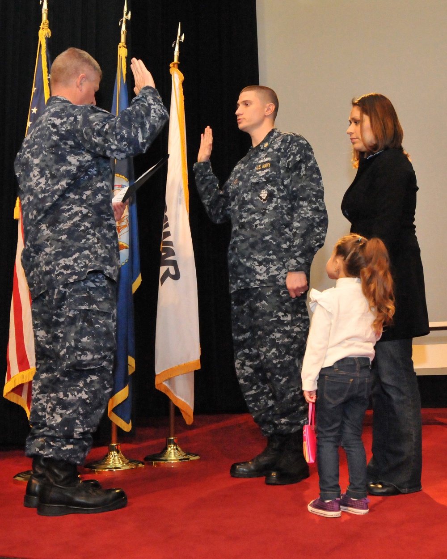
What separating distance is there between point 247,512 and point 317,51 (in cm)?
413

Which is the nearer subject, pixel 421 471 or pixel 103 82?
pixel 421 471

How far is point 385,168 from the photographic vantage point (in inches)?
92.7

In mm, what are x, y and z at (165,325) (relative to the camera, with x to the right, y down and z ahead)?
(-329, 261, 3289)

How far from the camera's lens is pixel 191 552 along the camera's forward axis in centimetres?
175

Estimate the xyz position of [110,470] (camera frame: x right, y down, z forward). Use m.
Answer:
(-0.57, 0.96, 2.93)

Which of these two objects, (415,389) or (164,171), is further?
(164,171)

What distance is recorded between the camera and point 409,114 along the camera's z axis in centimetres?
492

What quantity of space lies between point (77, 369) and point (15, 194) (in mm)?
1883

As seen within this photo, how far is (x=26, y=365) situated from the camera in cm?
310

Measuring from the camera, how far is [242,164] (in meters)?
2.95

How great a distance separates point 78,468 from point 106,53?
2573 mm

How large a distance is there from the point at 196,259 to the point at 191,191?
1.83 feet

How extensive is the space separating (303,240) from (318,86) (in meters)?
2.87

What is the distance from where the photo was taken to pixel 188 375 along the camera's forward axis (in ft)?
10.9

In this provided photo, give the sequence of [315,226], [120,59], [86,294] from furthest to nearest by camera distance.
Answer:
1. [120,59]
2. [315,226]
3. [86,294]

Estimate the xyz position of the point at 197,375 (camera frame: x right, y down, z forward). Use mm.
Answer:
(-211, 776, 4695)

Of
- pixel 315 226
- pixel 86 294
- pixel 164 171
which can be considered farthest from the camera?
pixel 164 171

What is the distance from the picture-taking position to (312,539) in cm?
183

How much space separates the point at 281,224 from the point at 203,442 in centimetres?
162

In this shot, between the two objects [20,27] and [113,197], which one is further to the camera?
[20,27]

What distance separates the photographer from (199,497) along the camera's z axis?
7.79ft

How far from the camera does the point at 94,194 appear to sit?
91.0 inches
